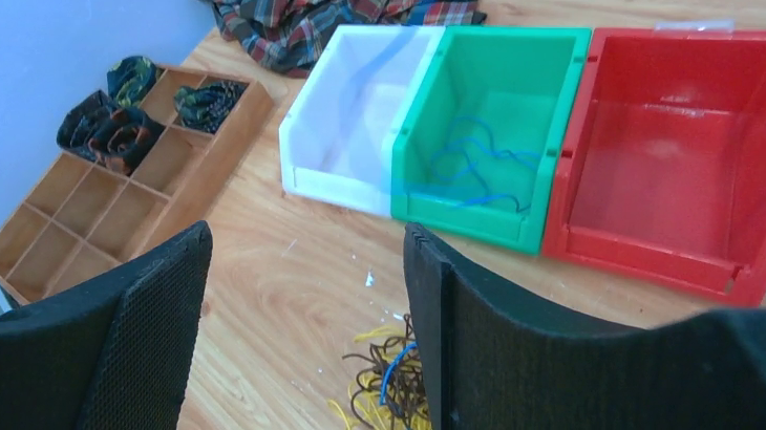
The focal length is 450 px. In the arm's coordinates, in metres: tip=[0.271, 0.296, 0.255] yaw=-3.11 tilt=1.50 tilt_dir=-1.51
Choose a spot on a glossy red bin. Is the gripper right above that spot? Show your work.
Glossy red bin: pixel (662, 210)
Going straight down, the gripper lands at: (441, 384)
Offset right in the image ≈ 0.182 m
Offset up in the image ≈ 0.106 m
Image right, in the arm's axes = (cos(yaw), sin(yaw)) = (cos(-3.11), sin(-3.11)) = (-1.000, -0.032)
Image up, in the arm's axes = (-sin(yaw), cos(yaw)) = (0.032, -1.000)
Move = offset right · image right + offset up · image up = 0.182 · (-1.000, -0.032) + 0.106 · (0.032, -1.000) = (-0.179, -0.112) m
Goal = tip + move = (0.271, 0.296) + (-0.179, -0.112) = (0.092, 0.184) m
Length of the move = √((-0.179)² + (-0.112)²) = 0.211 m
Lined up (within 0.02 m)? 0.211 ≥ 0.02, so no
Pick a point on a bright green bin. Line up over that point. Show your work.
Bright green bin: pixel (498, 86)
Going straight down, the gripper lands at: (441, 384)
Offset right in the image ≈ 0.097 m
Offset up in the image ≈ 0.258 m
Image right, in the arm's axes = (cos(yaw), sin(yaw)) = (cos(-3.11), sin(-3.11)) = (-1.000, -0.032)
Image up, in the arm's axes = (-sin(yaw), cos(yaw)) = (0.032, -1.000)
Move = offset right · image right + offset up · image up = 0.097 · (-1.000, -0.032) + 0.258 · (0.032, -1.000) = (-0.089, -0.261) m
Goal = tip + move = (0.271, 0.296) + (-0.089, -0.261) = (0.182, 0.035) m
Length of the move = √((-0.089)² + (-0.261)²) = 0.276 m
Lined up to begin with (within 0.02 m)? 0.276 ≥ 0.02, so no
